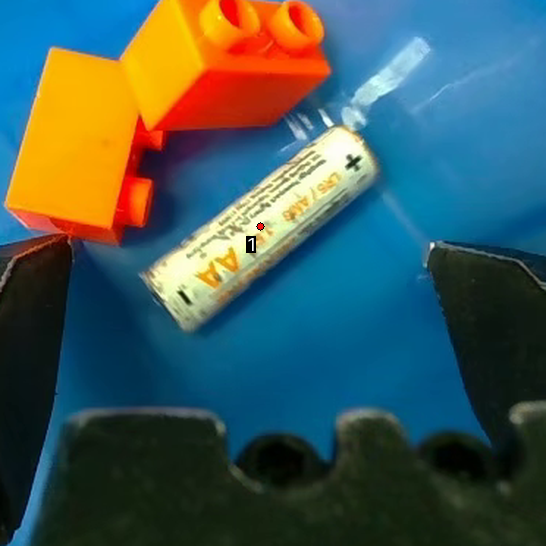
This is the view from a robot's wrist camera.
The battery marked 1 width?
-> 13 mm
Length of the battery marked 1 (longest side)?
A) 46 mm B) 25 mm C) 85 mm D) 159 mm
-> A
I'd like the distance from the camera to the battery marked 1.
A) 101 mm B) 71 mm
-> A
